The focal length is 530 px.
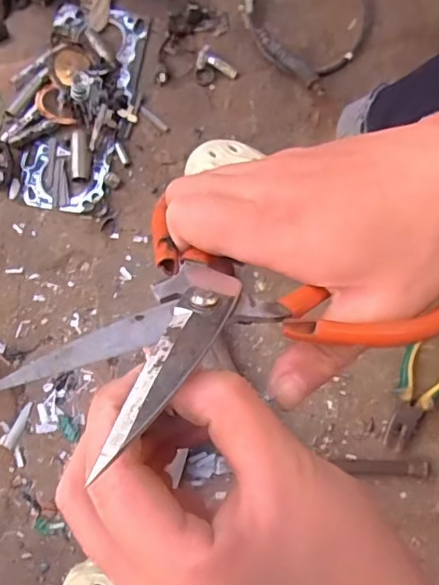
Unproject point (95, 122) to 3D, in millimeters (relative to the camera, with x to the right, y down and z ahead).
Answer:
(-179, -241, 768)

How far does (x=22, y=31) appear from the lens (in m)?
0.82

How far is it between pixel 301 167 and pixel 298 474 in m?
0.13

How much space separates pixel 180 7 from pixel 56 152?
0.943 ft

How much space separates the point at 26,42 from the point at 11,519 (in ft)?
2.28

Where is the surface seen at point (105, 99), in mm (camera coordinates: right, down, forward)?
(-162, -271, 760)

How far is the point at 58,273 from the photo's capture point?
75.2 cm

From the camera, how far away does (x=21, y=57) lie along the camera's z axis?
32.10 inches

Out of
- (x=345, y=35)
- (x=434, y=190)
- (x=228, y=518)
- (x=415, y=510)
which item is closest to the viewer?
(x=228, y=518)

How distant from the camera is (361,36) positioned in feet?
2.79

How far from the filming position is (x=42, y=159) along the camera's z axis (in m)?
0.78

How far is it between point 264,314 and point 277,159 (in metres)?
0.08

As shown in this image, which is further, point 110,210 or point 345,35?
point 345,35

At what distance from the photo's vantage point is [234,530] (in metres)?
0.15

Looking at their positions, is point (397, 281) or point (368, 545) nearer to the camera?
point (368, 545)

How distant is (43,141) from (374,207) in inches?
26.83

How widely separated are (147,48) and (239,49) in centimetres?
13.8

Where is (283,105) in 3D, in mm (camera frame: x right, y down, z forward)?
(93, -276, 819)

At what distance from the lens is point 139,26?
2.690 ft

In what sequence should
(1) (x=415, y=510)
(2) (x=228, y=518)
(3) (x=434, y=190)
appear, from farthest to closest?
(1) (x=415, y=510)
(3) (x=434, y=190)
(2) (x=228, y=518)

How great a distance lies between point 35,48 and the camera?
2.658 ft

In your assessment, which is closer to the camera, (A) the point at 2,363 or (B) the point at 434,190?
(B) the point at 434,190

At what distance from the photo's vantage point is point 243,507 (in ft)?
0.53
